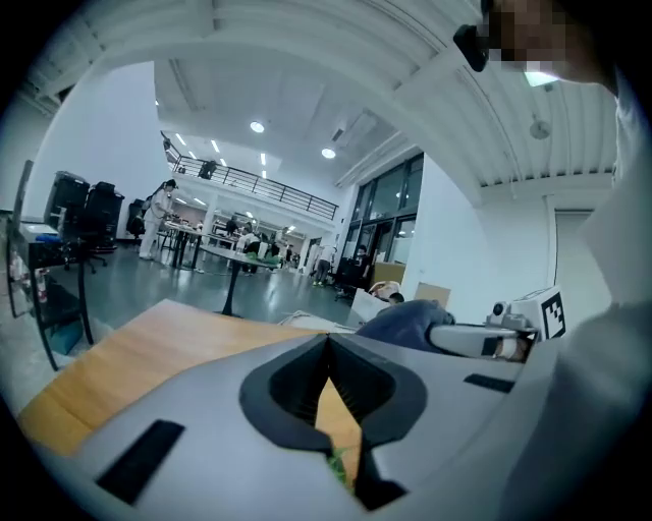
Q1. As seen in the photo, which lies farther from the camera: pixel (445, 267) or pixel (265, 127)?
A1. Pixel (265, 127)

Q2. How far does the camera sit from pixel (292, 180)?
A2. 6.20 m

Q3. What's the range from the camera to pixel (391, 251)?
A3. 3.99 m

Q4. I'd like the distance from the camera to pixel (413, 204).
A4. 3.78 m

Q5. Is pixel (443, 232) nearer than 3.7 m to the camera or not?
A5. Yes

